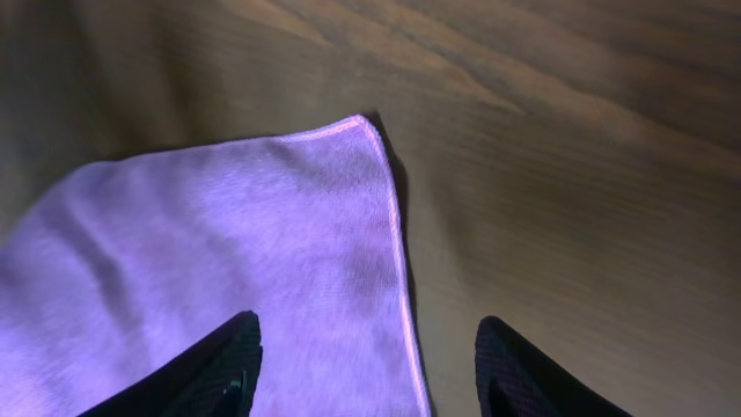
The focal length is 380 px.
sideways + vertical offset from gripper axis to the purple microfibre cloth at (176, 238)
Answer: 10.6 cm left, then 3.0 cm down
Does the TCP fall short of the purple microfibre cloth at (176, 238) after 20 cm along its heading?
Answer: no
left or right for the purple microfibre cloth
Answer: left
